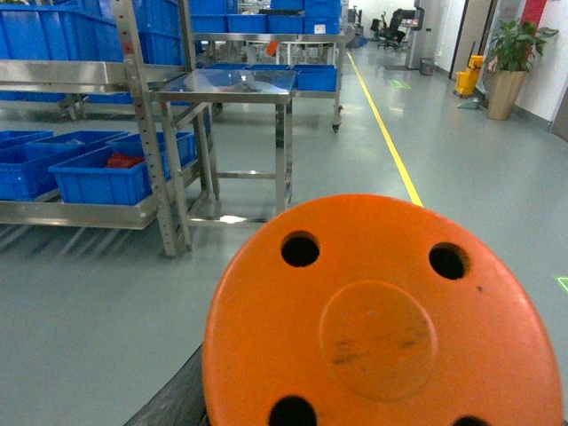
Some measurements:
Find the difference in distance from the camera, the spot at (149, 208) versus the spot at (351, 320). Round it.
1.5 m
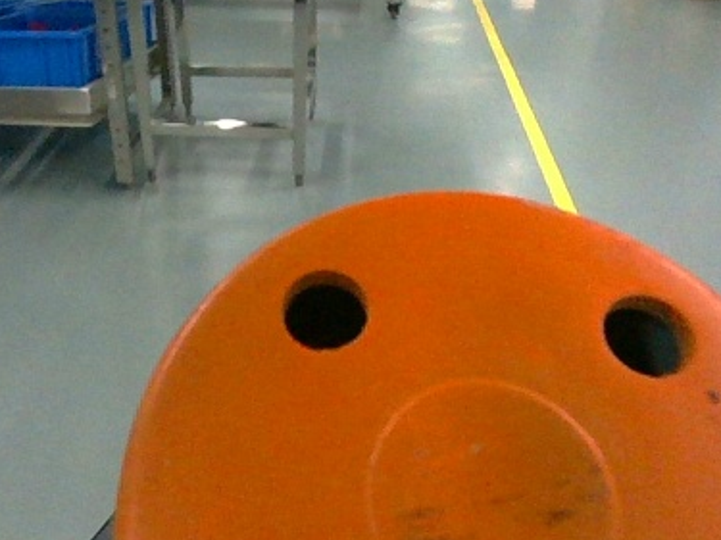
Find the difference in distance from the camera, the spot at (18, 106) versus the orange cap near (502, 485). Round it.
2.0 m
